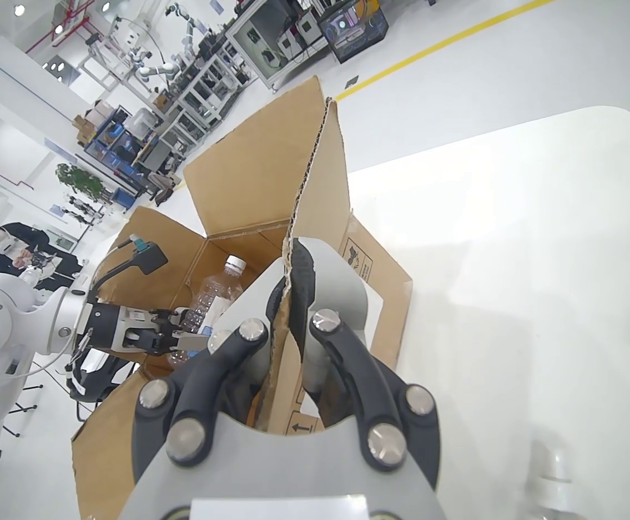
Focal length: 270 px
Q: Please report the distance between the lens and the spot at (x=429, y=197). I need it in m.
A: 0.407 m from the camera.
Q: Tell me the distance from the camera to the spot at (x=397, y=66). I need it in m.
A: The camera is 1.849 m from the spot at (x=397, y=66).
Q: closer one? the spot at (x=555, y=43) / the spot at (x=215, y=282)
A: Pretty sure it's the spot at (x=215, y=282).
Q: The spot at (x=510, y=115) vs the spot at (x=147, y=142), which is nearer the lens?
A: The closer one is the spot at (x=510, y=115).
Q: How far away from the viewer does the spot at (x=488, y=510) sit? I need it in m.
A: Somewhere near 0.212 m.
Q: Say how far the spot at (x=555, y=43) is from the spot at (x=488, y=510). I need it in m.
A: That's roughly 1.820 m.
